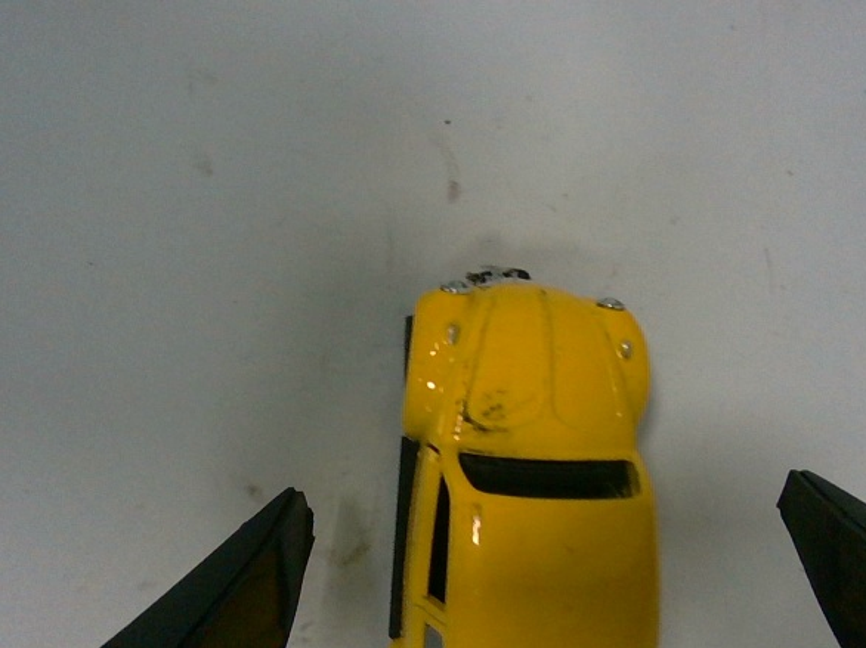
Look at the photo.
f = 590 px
* **end effector move to the toy (L/R, U/D, F/B) (cm; count right and up and forward as positive):** (0.0, 0.0, -0.9)
